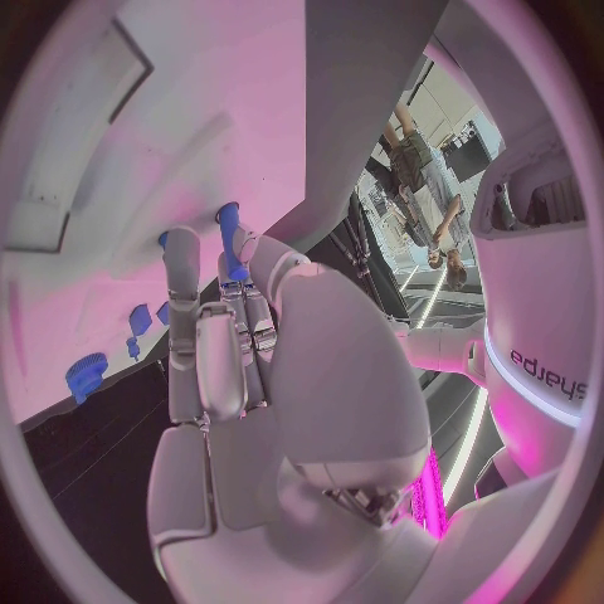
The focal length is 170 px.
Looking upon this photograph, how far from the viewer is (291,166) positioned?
13.6 centimetres

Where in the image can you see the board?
(151, 165)

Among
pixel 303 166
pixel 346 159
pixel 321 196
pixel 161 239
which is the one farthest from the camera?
pixel 321 196

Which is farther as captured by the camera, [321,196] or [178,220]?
[321,196]

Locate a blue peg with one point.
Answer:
(228, 238)

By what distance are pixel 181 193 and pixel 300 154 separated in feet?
0.332

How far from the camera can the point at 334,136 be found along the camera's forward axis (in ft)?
0.433

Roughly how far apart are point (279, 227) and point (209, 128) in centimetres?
18.7

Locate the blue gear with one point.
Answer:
[86, 375]

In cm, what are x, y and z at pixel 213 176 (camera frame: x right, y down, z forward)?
(-5.1, -6.2, 8.7)

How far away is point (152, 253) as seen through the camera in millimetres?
95

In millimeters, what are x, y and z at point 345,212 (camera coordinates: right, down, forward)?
(162, -236, 518)

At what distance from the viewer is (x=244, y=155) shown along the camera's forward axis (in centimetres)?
9.1

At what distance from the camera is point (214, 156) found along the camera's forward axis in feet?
0.249

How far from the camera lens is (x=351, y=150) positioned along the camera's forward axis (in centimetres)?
17.6

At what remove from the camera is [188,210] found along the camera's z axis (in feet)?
0.304

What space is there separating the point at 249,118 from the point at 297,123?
0.041 m

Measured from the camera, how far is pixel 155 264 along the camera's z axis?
4.15 inches

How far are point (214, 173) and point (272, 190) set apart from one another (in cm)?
7.1

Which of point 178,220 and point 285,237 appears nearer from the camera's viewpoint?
point 178,220
